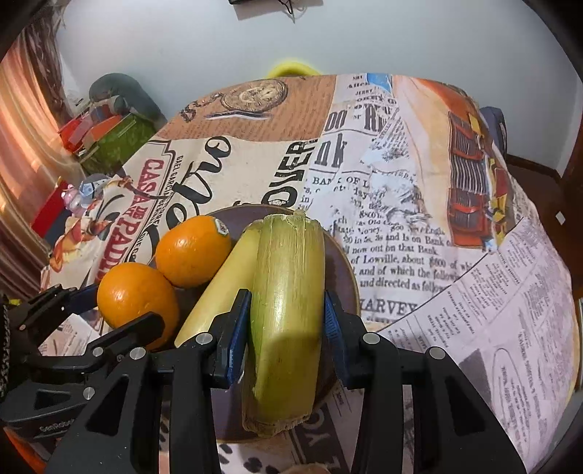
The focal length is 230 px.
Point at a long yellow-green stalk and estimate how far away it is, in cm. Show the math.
Location: (288, 283)
Opposite edges: (250, 320), (322, 327)
Apparent size = √((322 − 250)² + (327 − 320)²) = 72 px
True size ≈ 3.3 cm
Distance from the camera = focal length × true size ÷ apparent size = 230 × 3.3 ÷ 72 = 10.5 cm
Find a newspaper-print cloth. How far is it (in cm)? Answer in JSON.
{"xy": [397, 165], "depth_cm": 21.6}
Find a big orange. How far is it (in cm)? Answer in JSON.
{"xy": [191, 252], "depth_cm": 14.6}
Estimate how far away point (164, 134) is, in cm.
36.0
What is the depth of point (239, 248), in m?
0.16
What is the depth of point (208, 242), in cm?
15.1
